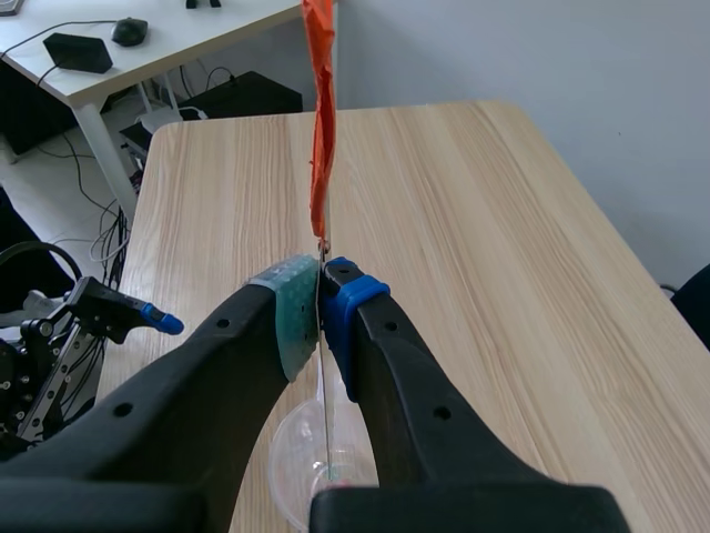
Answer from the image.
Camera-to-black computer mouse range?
approximately 82.6 centimeters

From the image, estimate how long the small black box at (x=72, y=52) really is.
approximately 10.7 centimeters

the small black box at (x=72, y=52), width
approximately 5.6 centimeters

